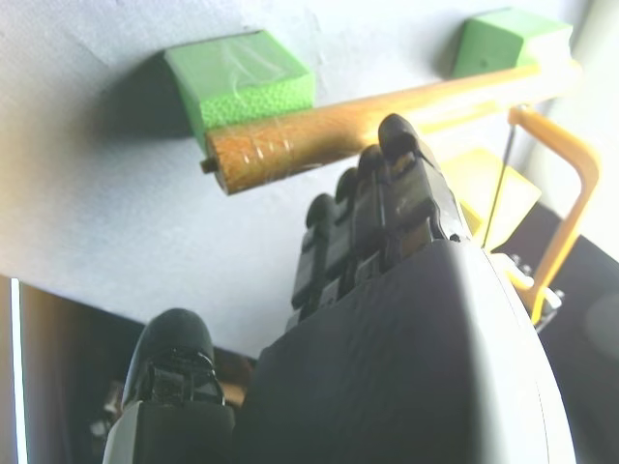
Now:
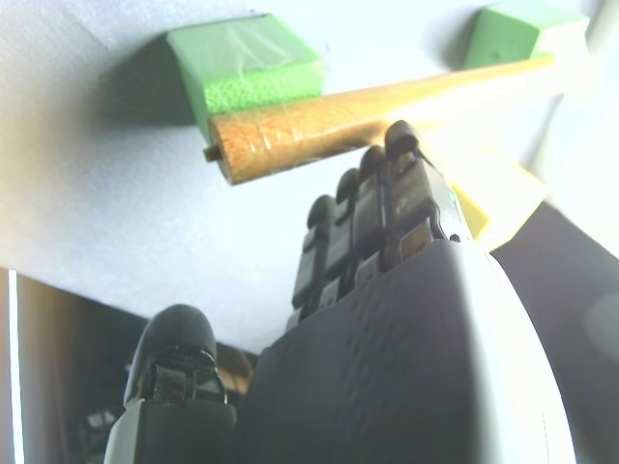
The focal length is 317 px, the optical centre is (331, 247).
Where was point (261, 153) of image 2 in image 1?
[255, 164]
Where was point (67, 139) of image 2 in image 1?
[69, 153]
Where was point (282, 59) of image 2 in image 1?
[275, 74]
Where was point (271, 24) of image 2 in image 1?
[264, 41]
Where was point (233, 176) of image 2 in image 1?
[229, 186]
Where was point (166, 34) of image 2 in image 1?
[164, 52]
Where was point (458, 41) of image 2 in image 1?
[447, 50]
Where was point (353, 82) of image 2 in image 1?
[345, 92]
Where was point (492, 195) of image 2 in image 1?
[485, 199]
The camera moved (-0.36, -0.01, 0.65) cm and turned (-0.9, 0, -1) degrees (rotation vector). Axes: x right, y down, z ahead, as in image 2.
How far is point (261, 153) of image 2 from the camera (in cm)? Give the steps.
Match in image 1: (255, 164)
Lens distortion: small
Corrected for the turn = (255, 164) rotated by (0.9, 0, 1) degrees = (256, 157)
Shift in x = 256 - 261 = -5 px, too small to triangulate
Depth ≈ 13.2 cm
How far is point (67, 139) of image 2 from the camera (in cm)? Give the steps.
Match in image 1: (69, 153)
Lens distortion: small
Corrected for the turn = (69, 153) rotated by (0.9, 0, 1) degrees = (69, 143)
Shift in y = 143 - 139 = 4 px, too small to triangulate
Depth ≈ 17.4 cm
